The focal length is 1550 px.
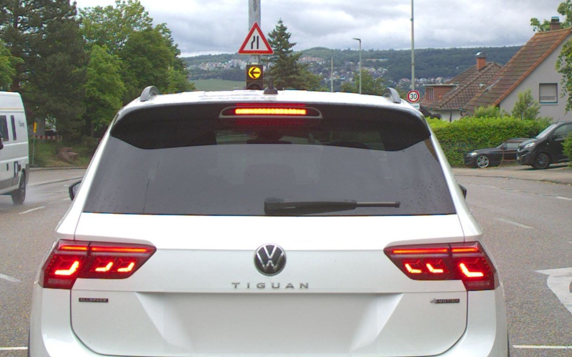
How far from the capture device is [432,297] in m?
5.35

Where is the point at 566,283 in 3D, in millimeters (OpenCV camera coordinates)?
(2783, 1038, 15391)

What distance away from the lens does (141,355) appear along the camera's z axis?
17.6 feet

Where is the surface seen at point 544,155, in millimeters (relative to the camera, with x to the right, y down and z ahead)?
(10550, -932, 63218)

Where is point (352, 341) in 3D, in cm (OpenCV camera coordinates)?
(23, 56, 535)

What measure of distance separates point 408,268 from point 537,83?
75.4 meters

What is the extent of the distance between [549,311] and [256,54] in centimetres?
2264

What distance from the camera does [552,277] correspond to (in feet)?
52.1

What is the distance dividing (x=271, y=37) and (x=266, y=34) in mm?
155

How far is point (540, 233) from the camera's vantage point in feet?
74.4

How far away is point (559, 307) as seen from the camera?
43.7ft

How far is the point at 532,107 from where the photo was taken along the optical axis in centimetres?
7587

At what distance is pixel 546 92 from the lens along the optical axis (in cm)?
7963

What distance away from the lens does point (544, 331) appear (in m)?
11.8

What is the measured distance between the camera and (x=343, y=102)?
602 cm

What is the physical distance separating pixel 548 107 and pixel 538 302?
62863 millimetres
